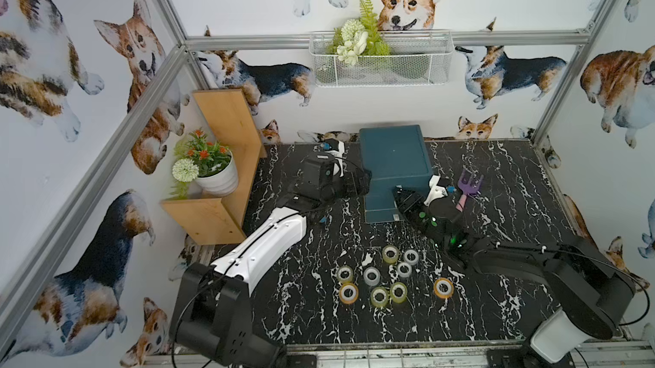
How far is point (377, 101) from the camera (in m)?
1.146
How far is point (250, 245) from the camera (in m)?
0.507
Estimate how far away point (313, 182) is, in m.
0.658
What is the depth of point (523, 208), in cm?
105.0
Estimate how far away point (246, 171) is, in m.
1.063
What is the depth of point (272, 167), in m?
1.171
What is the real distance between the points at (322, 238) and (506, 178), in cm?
66.5
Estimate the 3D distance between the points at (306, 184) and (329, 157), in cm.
8.1
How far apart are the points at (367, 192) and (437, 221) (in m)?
0.193
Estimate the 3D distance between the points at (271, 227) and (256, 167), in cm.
58.4
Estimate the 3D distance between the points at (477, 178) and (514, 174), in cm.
13.9
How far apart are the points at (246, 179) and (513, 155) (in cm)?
96.0
